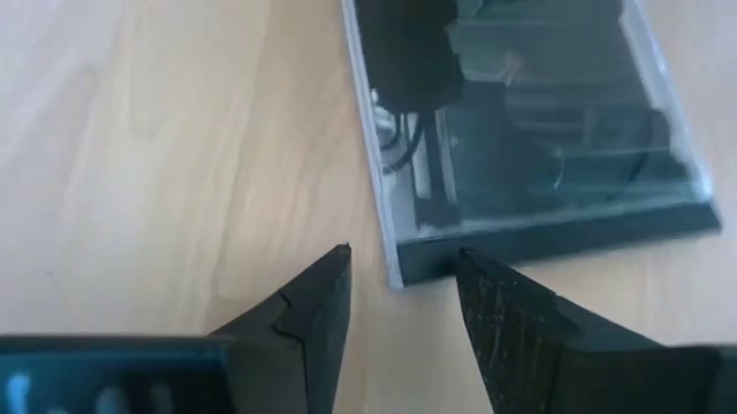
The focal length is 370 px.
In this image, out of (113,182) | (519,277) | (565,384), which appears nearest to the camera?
(565,384)

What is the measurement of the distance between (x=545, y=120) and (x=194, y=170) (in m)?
0.119

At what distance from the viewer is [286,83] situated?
0.126 m

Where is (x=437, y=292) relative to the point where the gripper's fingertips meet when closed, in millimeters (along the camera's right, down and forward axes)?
(11, 9, 8)

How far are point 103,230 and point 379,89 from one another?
0.310 ft

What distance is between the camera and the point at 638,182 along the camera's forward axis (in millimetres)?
132

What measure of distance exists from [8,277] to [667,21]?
263 millimetres

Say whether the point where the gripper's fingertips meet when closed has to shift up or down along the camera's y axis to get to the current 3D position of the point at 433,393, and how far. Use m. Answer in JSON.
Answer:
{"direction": "down", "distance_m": 0.037}

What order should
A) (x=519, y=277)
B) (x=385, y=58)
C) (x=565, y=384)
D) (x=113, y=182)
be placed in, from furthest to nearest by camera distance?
(x=385, y=58)
(x=113, y=182)
(x=519, y=277)
(x=565, y=384)

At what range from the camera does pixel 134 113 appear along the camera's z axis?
0.115m

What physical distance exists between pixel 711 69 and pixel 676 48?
18 mm

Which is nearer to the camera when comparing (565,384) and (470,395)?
(565,384)

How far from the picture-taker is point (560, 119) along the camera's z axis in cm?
13.2

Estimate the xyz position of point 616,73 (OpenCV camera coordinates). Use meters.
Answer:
(0.096, -0.051, 0.143)

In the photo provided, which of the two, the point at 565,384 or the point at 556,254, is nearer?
the point at 565,384

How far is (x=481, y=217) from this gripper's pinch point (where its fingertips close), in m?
0.031

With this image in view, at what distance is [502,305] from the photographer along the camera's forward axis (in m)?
0.078

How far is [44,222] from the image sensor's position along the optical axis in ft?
0.336

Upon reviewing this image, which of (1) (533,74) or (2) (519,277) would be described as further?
(1) (533,74)

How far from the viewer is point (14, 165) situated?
0.344 feet

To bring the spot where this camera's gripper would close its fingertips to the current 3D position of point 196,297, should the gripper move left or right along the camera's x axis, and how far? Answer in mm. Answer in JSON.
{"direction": "left", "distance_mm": 59}

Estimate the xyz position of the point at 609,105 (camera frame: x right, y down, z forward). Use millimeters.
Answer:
(90, -37, 138)

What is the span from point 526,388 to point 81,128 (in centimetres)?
13.6

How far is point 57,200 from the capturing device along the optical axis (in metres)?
0.104

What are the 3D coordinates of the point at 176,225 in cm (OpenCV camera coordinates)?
(-5.6, 0.6, 10.8)

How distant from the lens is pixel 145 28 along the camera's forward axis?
12.3 centimetres

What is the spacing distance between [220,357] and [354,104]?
10.7 cm
